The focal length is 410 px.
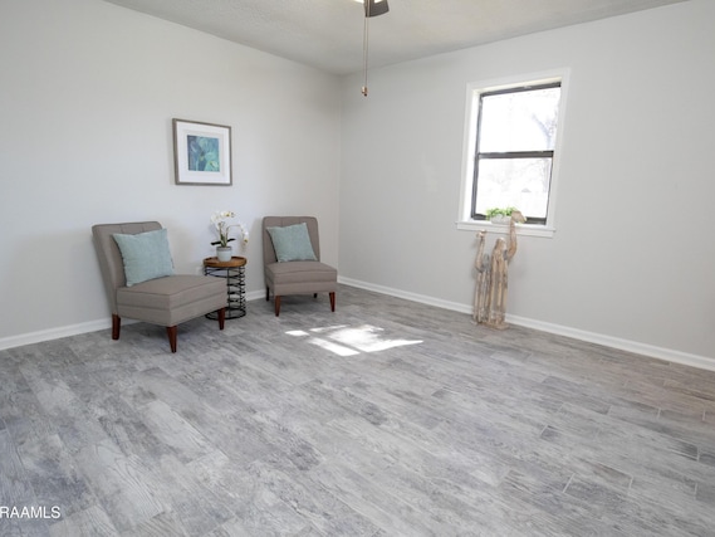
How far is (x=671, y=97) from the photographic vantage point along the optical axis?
3045 millimetres

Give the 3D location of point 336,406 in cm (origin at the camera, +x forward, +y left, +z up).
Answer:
(239, 13, -81)

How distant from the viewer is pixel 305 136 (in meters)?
4.90

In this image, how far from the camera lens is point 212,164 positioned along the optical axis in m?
4.03

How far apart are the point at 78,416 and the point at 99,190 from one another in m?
1.95

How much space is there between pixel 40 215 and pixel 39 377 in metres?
1.26

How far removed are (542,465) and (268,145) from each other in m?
3.95

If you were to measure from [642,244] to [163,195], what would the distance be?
4.11 metres

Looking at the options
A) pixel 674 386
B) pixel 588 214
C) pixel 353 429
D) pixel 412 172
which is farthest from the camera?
pixel 412 172

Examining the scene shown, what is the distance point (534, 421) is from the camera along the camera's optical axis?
2.30 meters

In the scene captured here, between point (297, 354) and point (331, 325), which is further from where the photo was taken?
point (331, 325)

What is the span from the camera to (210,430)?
211 centimetres

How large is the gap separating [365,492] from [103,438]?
52.5 inches

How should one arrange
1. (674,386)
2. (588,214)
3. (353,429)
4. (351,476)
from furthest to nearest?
1. (588,214)
2. (674,386)
3. (353,429)
4. (351,476)

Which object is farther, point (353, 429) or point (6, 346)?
point (6, 346)

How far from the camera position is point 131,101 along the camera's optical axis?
343 cm

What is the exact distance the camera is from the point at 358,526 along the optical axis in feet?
5.09

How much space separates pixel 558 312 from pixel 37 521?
12.5ft

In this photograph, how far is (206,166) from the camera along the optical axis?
3990mm

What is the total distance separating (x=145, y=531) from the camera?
1486 mm

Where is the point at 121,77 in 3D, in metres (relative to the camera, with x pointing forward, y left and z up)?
(3.34, 1.96, 1.58)

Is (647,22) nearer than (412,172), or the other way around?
(647,22)

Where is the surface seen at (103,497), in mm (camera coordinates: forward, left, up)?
(1636, 1032, -929)
